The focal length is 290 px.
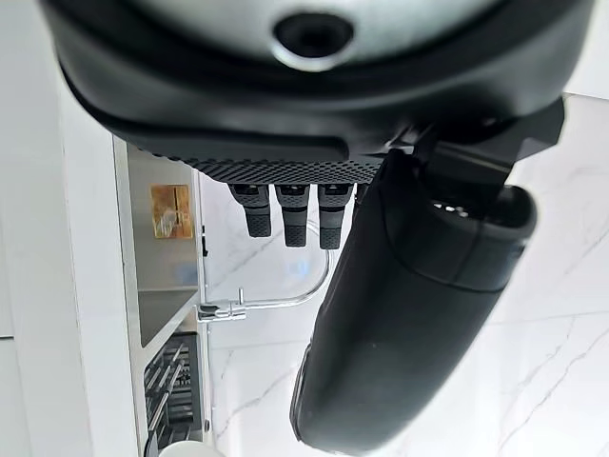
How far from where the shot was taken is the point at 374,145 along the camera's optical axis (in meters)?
0.06

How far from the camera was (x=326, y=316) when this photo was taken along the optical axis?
73 millimetres

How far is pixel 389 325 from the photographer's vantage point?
0.203ft

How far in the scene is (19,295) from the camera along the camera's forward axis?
0.613 ft

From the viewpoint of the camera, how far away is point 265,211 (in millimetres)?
164

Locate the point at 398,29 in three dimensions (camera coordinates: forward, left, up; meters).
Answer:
(0.043, -0.012, 0.031)

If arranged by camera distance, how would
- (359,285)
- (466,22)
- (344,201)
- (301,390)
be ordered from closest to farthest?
(466,22), (359,285), (301,390), (344,201)

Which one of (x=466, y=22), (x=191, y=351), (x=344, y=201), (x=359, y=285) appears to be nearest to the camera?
(x=466, y=22)

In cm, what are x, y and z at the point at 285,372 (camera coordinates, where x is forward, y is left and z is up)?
(78.6, 8.8, -36.6)

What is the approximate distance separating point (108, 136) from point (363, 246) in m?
0.25

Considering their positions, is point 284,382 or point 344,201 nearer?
point 344,201

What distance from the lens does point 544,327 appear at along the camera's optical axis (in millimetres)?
867

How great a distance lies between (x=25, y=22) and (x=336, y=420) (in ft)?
0.92

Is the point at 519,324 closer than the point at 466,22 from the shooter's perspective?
No

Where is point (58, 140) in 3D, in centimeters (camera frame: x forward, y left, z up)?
(18.3, 16.7, 6.4)

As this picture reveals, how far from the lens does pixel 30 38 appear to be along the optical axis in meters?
0.17

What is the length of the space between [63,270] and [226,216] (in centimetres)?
53.9

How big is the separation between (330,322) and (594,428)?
1.39 meters

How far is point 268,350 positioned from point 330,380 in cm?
75.7

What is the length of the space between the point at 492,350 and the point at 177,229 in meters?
0.92

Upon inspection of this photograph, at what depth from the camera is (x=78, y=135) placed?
0.632 feet

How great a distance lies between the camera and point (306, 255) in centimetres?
77.9

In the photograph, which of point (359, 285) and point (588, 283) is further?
point (588, 283)
